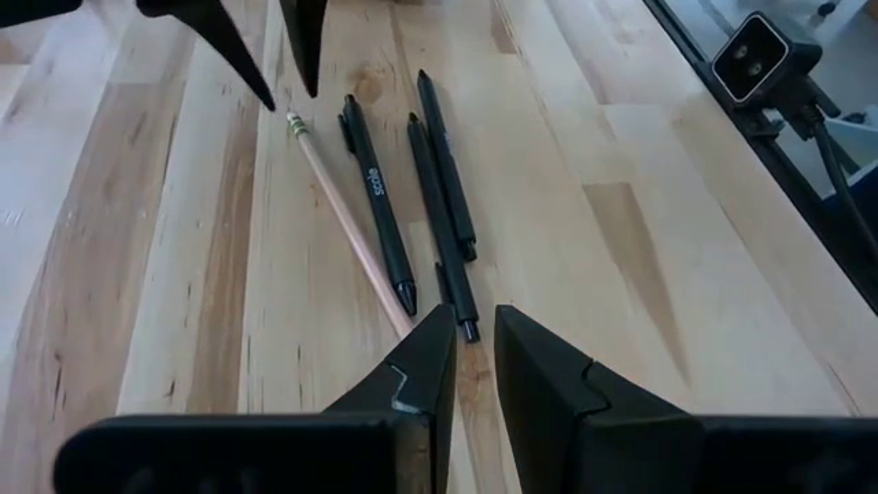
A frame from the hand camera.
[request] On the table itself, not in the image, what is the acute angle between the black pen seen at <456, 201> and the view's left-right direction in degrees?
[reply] 79
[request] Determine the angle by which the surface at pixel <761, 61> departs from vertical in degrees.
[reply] 9
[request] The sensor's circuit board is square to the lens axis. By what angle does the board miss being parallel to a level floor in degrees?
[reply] 34
